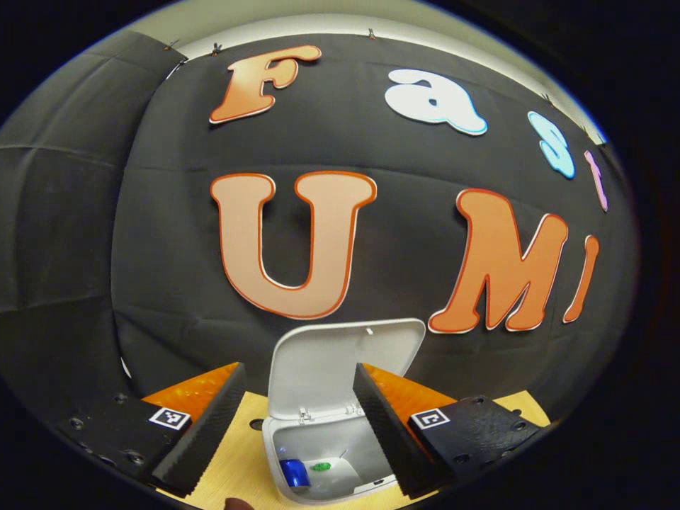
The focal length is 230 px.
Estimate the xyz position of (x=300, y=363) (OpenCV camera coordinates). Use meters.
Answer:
(-0.039, 0.136, 0.222)

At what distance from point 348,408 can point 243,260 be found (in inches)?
14.43

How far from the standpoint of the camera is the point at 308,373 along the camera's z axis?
233 millimetres

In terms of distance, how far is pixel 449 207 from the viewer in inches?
14.71

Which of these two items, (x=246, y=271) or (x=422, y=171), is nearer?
(x=422, y=171)

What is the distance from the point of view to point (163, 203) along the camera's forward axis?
1.266 feet

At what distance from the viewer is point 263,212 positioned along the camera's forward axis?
1.326ft

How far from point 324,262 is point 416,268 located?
165mm

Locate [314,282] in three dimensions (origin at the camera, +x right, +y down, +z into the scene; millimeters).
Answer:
(-46, 58, 408)

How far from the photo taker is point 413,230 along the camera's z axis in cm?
38.0

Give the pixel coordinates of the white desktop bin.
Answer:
(333, 453)

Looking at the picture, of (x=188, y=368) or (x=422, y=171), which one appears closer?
(x=422, y=171)

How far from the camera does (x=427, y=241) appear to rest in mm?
381

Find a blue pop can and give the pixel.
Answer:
(294, 472)

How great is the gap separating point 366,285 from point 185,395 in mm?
354

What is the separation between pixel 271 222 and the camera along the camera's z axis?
40.7cm

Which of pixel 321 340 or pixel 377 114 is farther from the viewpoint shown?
pixel 377 114

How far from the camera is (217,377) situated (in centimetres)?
9.8

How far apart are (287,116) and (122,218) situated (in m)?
0.468
